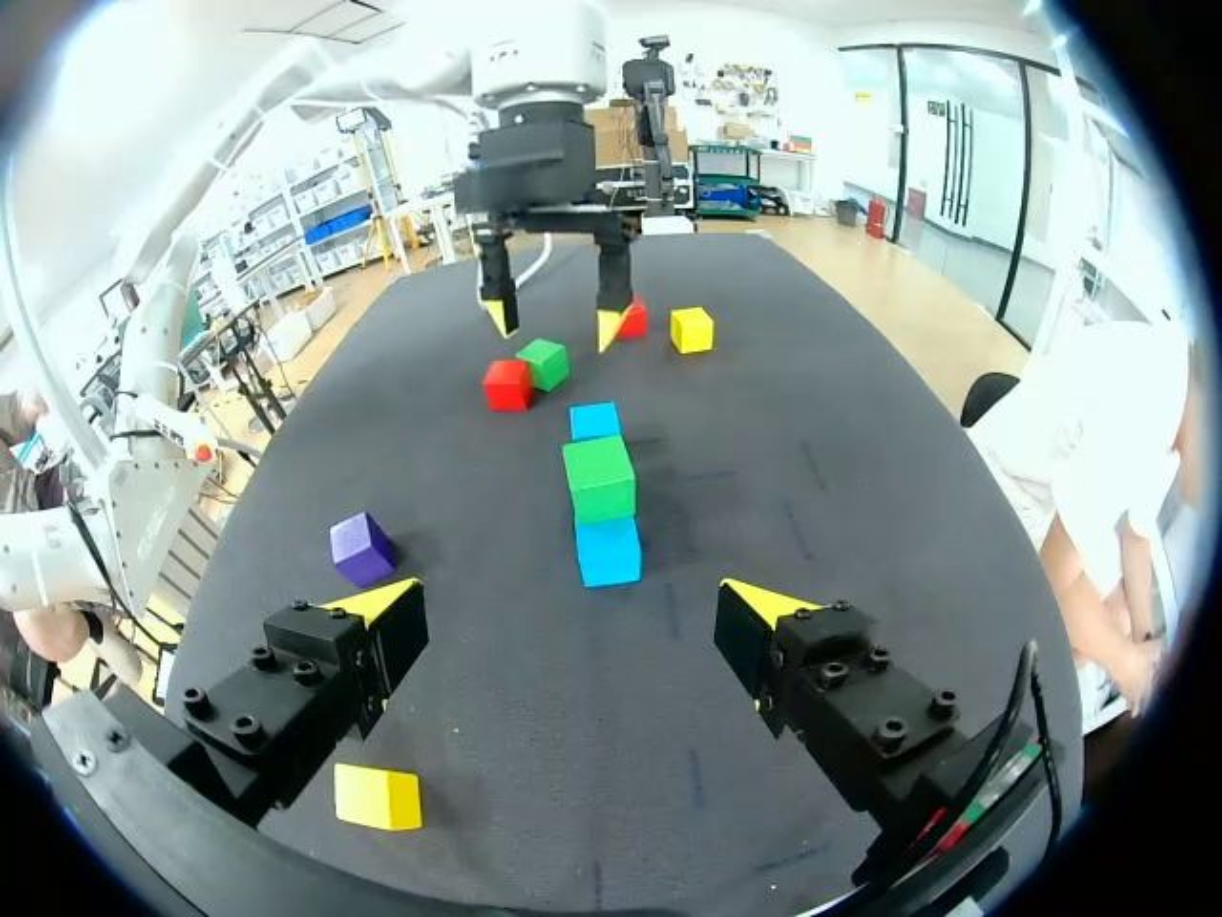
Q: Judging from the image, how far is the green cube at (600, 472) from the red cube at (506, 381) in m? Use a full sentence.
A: The distance from the green cube at (600, 472) to the red cube at (506, 381) is 0.149 meters.
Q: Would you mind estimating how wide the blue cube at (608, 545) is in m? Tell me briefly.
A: The blue cube at (608, 545) is roughly 0.029 meters across.
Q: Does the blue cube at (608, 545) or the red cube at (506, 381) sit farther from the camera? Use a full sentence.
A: Checking the blue cube at (608, 545) against the red cube at (506, 381), the farther from the camera turns out to be the red cube.
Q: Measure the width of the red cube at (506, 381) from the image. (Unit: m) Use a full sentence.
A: The true width of the red cube at (506, 381) is 0.037 meters.
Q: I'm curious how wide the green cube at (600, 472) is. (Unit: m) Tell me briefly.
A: The green cube at (600, 472) measures 0.028 meters across.
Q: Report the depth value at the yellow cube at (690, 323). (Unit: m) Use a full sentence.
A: Along the camera's viewing axis, the yellow cube at (690, 323) is 0.334 meters out.
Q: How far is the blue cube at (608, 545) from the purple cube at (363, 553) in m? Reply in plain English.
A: Straight-line distance, the blue cube at (608, 545) to the purple cube at (363, 553): 0.139 meters.
